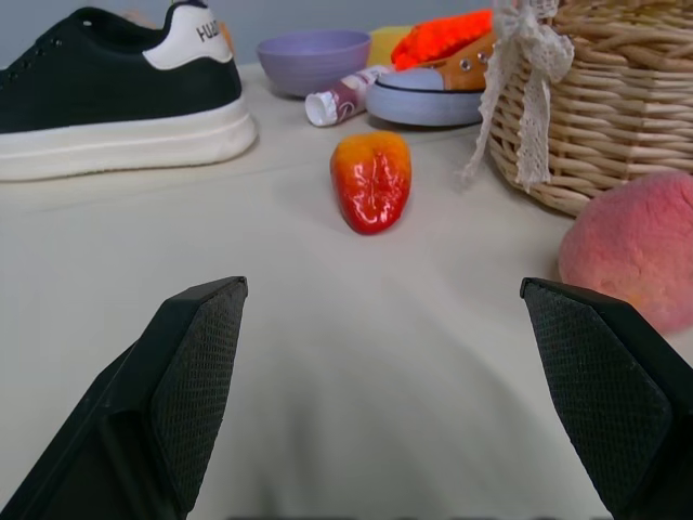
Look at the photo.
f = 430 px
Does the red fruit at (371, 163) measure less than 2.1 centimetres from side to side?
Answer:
no
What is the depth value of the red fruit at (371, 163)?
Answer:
about 10.2 inches
